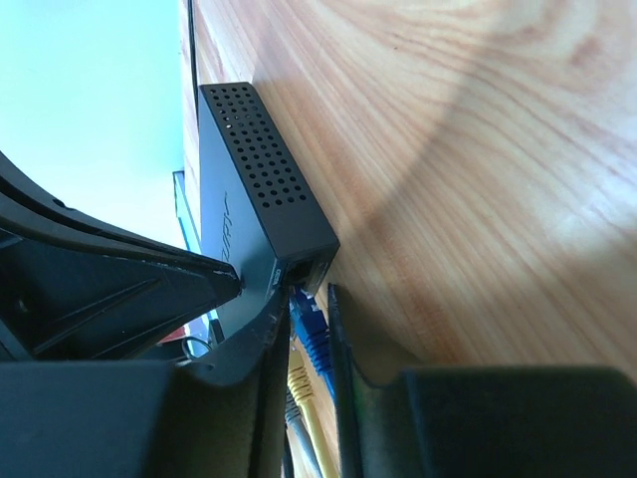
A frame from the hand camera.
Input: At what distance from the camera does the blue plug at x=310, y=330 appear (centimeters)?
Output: 14.3
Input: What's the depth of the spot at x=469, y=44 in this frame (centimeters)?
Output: 7.4
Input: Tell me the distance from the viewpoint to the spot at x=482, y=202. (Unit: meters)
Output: 0.079
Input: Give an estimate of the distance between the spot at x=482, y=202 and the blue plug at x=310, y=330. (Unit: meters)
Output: 0.085
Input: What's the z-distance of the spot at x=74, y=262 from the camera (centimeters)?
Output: 14.5
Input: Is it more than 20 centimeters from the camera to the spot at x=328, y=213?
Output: Nope
